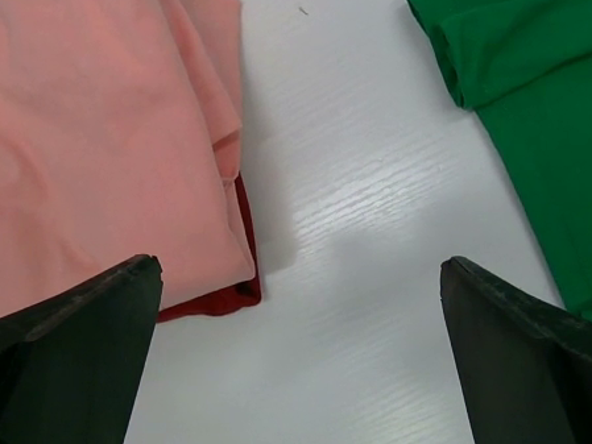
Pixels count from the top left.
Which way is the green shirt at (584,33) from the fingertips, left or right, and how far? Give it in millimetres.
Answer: Roughly 136 mm right.
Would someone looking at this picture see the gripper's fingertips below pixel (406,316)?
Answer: No.
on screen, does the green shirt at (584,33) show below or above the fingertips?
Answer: In the shot, the green shirt at (584,33) is above the fingertips.
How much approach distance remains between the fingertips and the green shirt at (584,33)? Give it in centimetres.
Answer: Around 14.0 cm forward.
